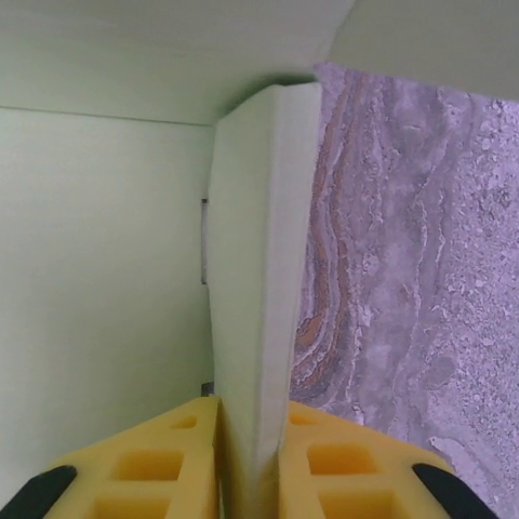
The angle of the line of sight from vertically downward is 28 deg.
